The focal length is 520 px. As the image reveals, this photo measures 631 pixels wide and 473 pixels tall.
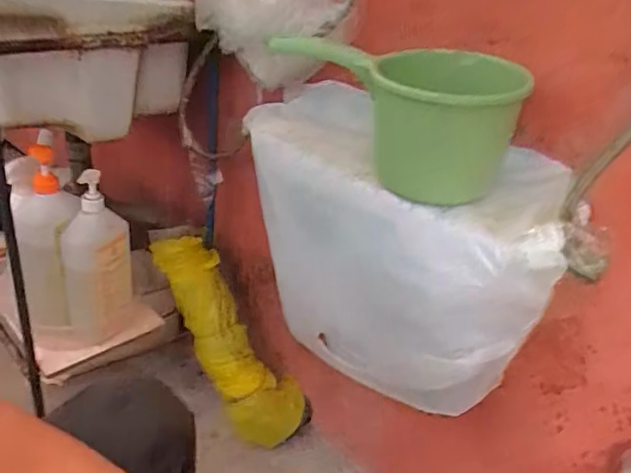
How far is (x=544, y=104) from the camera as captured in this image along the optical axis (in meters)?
0.56

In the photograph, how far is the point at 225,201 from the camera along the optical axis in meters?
0.90

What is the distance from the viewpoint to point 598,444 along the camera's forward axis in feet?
1.95

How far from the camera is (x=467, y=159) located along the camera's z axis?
0.71 metres

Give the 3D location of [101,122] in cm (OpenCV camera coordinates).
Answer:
(-31.1, -16.5, 74.8)

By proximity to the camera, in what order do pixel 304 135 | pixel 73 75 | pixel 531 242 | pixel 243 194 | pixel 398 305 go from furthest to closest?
1. pixel 243 194
2. pixel 73 75
3. pixel 304 135
4. pixel 398 305
5. pixel 531 242

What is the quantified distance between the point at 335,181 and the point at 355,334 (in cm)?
20.5

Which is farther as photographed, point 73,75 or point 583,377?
point 73,75

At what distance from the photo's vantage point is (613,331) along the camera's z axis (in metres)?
0.54

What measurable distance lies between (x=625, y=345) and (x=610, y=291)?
0.06 meters

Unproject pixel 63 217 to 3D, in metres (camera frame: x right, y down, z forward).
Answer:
(-0.369, -0.028, 0.755)

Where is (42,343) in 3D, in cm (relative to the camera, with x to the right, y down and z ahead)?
(-42.0, 16.5, 79.4)

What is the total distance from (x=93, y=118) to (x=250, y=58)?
25.8 centimetres

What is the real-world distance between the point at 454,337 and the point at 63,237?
1.843 feet

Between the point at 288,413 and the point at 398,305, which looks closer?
the point at 398,305

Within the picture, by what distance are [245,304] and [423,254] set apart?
549 mm

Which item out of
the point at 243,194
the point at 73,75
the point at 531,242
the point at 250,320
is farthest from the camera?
the point at 250,320

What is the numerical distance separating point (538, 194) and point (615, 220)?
0.254 ft

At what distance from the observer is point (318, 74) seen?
2.120ft

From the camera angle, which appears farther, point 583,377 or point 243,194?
point 243,194

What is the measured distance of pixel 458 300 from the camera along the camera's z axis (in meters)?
0.52

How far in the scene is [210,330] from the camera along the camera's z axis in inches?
35.64

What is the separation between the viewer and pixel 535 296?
513mm
